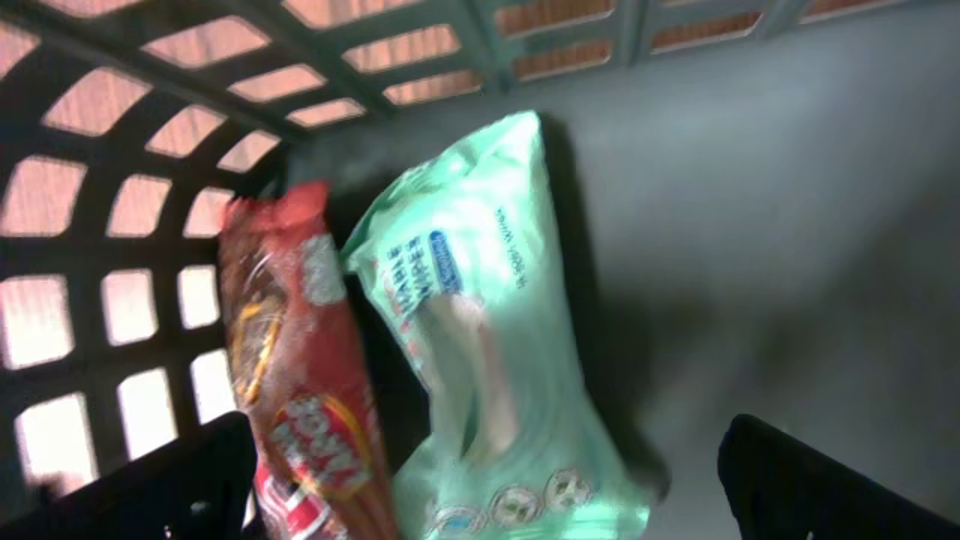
Prompt: Does the red-brown snack bar wrapper lie left or right of the jaws?
Response: For the red-brown snack bar wrapper, it's left.

Prompt: How far from the camera would you say the red-brown snack bar wrapper is?
Response: Somewhere near 130 millimetres.

